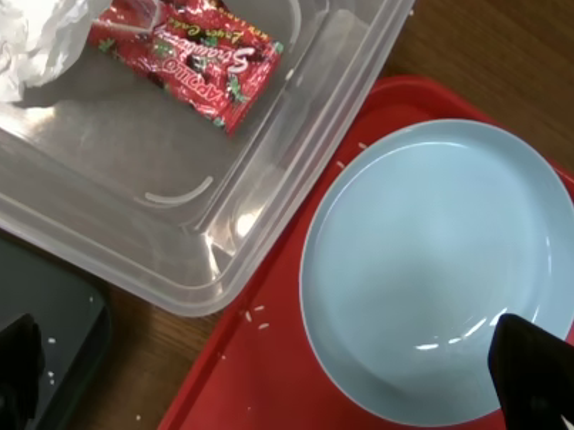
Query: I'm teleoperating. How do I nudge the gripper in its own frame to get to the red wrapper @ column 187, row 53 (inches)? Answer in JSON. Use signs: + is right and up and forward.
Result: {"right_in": -1.7, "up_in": 0.9, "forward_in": 6.7}
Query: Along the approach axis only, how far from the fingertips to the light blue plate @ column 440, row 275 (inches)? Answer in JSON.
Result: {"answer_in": 6.5}
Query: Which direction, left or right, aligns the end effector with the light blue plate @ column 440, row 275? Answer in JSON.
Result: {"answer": "right"}
